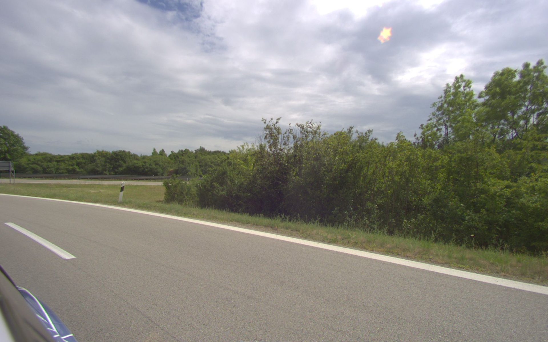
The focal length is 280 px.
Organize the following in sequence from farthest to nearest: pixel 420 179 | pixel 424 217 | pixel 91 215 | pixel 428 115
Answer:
pixel 428 115
pixel 420 179
pixel 91 215
pixel 424 217

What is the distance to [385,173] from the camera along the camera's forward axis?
11289 millimetres

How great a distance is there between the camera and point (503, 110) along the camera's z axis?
12633 millimetres

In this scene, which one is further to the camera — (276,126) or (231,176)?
(231,176)

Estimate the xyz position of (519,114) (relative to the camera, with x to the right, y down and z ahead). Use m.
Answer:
(12.32, -2.66, 14.08)

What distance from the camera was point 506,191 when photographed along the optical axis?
8.20 metres

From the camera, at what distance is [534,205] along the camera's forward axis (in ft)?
25.5

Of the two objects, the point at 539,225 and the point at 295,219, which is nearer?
the point at 539,225

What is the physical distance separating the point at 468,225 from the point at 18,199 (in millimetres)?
23234

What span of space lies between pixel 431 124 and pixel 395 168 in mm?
6175

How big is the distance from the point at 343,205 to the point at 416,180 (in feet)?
9.92

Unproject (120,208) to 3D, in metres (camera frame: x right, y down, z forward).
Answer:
(-6.32, 1.60, 12.07)

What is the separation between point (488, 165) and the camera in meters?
11.0

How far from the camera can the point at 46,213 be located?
11070mm

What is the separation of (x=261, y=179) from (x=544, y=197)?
411 inches

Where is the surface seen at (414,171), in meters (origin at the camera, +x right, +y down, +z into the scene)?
(5.87, 0.07, 11.55)

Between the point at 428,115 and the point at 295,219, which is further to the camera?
the point at 428,115

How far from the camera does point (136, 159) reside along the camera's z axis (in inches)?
2961

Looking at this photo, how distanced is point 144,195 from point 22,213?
18001 mm

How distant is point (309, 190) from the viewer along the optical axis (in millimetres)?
12021

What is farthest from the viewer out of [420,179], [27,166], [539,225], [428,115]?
[27,166]

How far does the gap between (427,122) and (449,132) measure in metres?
1.67

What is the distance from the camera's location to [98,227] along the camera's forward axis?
26.4 feet
